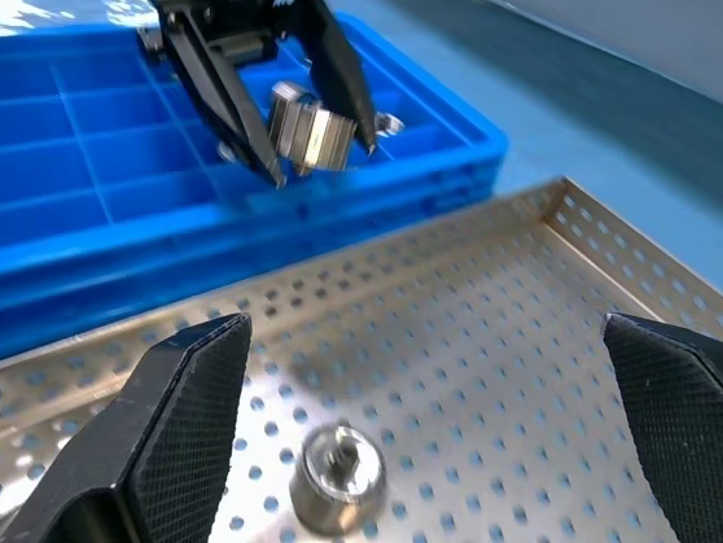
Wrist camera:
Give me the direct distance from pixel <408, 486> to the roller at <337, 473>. About 4.3 centimetres
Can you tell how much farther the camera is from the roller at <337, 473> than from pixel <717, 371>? About 12.5 centimetres
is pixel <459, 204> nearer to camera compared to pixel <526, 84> Yes
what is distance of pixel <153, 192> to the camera About 28.4 centimetres
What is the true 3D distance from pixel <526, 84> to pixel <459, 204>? About 28.4 centimetres
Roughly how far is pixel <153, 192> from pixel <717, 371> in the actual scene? About 27.6 centimetres
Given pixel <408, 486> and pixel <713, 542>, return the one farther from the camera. Pixel <408, 486>
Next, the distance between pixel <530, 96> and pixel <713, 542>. About 52.2 centimetres
